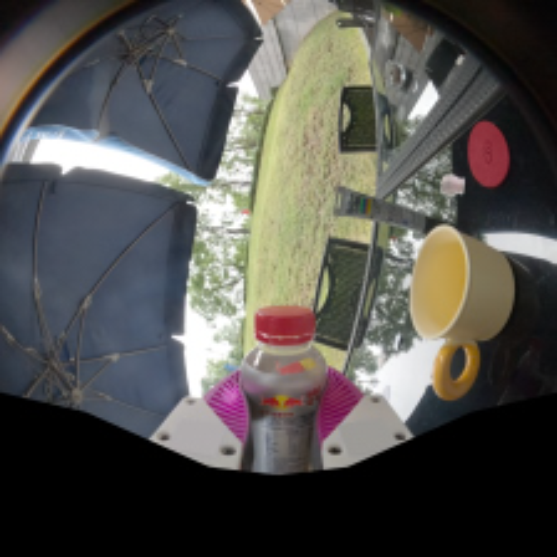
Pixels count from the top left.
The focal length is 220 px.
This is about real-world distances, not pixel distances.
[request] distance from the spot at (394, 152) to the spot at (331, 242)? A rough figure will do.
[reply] 508 mm.
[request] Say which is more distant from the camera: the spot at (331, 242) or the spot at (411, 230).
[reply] The spot at (331, 242).
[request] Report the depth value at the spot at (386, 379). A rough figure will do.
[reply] 342 mm.
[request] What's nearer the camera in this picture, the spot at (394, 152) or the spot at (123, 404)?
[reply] The spot at (394, 152).
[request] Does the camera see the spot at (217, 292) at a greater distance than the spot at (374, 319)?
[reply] Yes.
